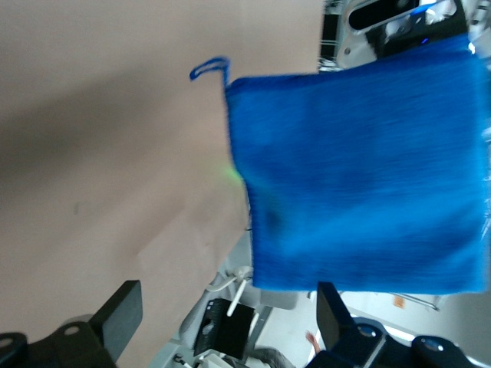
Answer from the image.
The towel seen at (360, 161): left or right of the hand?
Right.

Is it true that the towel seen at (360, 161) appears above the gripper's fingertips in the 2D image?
Yes.

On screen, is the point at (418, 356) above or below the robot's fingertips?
Below.

